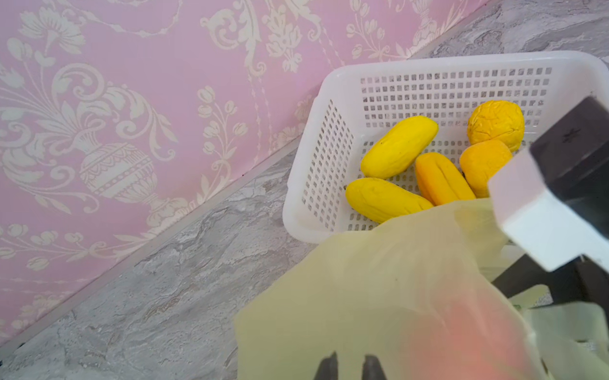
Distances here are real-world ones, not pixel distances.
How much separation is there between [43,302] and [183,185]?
0.845 feet

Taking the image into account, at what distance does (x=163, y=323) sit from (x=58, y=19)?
34.5cm

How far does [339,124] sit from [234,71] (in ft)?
0.53

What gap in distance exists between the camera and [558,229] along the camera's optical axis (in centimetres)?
9.2

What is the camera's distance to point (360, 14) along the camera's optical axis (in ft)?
1.69

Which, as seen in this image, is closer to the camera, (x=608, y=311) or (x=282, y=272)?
(x=608, y=311)

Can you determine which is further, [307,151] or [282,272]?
[282,272]

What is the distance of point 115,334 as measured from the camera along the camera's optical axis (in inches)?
18.84

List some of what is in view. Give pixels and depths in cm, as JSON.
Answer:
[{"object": "white perforated basket", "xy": [441, 88], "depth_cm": 42.2}]

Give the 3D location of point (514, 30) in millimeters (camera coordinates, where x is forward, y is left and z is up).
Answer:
(554, -392, 279)

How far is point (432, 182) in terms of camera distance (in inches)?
15.07

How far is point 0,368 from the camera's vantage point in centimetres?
53.2

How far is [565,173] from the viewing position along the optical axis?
8.5cm

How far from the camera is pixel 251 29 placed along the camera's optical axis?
44.9 cm

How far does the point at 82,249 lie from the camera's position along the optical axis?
1.725ft

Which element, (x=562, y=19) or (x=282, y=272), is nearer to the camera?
(x=282, y=272)

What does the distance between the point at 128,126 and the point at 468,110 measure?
17.91 inches

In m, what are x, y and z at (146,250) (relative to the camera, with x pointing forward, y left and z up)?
(0.541, 0.237, -0.087)
